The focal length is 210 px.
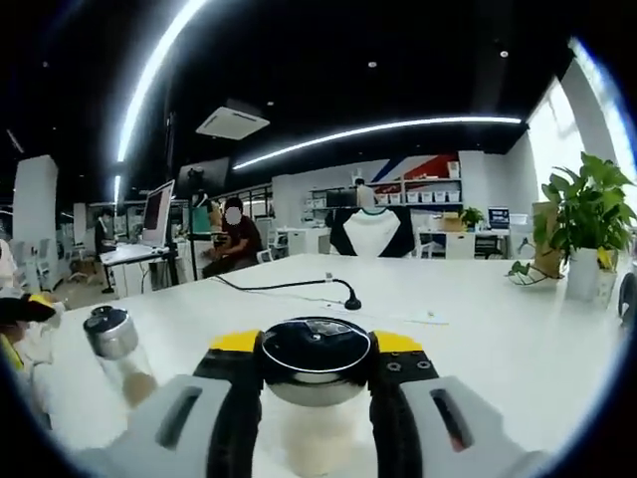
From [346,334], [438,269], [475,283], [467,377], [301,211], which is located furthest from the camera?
[301,211]

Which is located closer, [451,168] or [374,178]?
[451,168]

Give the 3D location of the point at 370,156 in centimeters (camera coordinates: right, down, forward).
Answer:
(145.5, -215.9, 513.9)

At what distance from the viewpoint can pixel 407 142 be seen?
4501mm

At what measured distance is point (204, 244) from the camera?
2144 mm

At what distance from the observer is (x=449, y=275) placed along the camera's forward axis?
0.60m

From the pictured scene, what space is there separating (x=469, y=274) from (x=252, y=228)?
6.799ft

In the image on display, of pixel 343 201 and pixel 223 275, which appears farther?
pixel 343 201

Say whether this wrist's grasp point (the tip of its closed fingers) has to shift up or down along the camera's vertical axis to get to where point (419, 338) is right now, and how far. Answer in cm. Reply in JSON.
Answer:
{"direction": "down", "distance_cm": 10.9}

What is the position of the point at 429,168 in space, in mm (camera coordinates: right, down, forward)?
(2749, -1682, 4350)

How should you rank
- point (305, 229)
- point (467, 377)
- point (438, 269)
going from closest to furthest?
point (467, 377)
point (438, 269)
point (305, 229)

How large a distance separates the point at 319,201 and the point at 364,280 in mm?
5360

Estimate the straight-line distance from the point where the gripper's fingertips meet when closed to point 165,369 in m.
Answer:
0.27

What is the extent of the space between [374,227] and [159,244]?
1.03m

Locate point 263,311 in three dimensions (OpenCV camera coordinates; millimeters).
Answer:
(-117, 162, 438)

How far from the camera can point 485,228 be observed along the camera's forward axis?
2191 millimetres

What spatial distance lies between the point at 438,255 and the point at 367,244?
3274 mm

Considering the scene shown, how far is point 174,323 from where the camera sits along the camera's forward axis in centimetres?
34.3

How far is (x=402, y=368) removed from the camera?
0.07 m

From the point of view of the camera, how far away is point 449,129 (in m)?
3.45

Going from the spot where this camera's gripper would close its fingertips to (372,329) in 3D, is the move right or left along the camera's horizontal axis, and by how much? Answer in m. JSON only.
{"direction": "right", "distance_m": 0.090}

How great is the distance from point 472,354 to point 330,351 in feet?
0.91

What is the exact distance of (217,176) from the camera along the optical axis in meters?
1.82

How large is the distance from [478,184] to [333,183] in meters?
3.84

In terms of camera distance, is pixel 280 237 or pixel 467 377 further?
pixel 280 237

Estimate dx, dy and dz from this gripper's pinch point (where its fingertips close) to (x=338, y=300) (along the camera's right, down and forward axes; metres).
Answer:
(0.045, 0.094, 0.363)

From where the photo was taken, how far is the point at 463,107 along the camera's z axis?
241.9 cm
